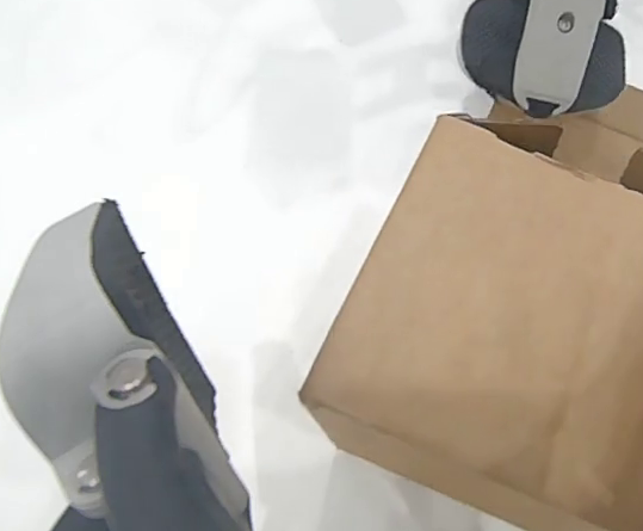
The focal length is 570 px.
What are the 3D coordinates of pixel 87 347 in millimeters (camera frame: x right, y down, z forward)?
(-32, 11, 88)

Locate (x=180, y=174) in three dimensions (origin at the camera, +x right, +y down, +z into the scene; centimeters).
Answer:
(-5.5, -3.7, 24.3)

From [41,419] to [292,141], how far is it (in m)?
0.176

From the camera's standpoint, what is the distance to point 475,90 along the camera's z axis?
0.807 ft

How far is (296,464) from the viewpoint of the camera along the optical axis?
19.3cm

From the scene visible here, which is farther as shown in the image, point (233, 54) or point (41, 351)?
point (233, 54)

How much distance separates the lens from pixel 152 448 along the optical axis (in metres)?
0.080

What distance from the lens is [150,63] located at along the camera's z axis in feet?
0.878

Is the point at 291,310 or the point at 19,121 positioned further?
the point at 19,121

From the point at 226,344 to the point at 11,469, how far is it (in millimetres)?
74

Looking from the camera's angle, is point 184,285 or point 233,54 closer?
point 184,285

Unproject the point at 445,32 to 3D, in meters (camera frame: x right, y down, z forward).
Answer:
(0.058, -0.112, 0.261)

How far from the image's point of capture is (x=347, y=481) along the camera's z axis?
189 mm

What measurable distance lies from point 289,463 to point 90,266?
0.119 metres

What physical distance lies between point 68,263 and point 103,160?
0.543ft

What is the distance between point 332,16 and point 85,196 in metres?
0.135

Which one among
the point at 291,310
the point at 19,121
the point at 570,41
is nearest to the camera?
the point at 570,41

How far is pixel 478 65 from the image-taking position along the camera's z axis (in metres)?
0.187

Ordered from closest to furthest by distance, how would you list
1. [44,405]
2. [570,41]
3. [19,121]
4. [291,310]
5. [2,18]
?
[44,405], [570,41], [291,310], [19,121], [2,18]

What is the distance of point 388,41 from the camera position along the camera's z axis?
26.2 cm

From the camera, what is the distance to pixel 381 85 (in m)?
0.253

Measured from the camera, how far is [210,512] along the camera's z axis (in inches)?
2.99

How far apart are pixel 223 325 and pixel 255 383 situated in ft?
0.081
